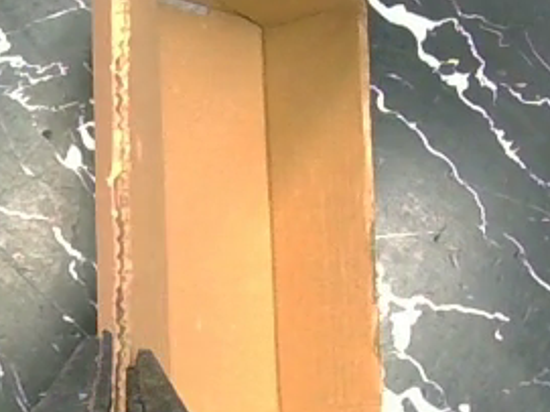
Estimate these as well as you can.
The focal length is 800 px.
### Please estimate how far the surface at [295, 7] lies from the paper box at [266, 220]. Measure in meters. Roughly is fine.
I'd say 0.08 m.

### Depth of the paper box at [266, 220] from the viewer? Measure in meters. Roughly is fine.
The paper box at [266, 220] sits about 0.33 m away.

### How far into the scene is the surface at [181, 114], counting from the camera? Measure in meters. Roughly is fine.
About 0.31 m.

